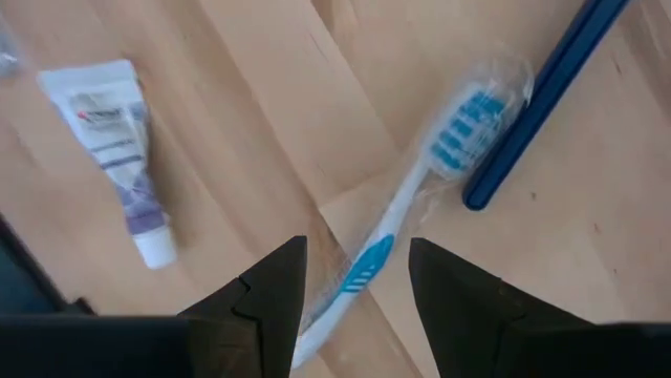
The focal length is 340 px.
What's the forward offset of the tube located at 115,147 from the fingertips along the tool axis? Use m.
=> Around 0.057 metres forward.
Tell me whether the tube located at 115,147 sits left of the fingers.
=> yes
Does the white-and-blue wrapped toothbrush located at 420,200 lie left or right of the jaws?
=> It's right for the white-and-blue wrapped toothbrush located at 420,200.
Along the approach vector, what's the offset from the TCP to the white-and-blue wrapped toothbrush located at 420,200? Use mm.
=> 40 millimetres forward.
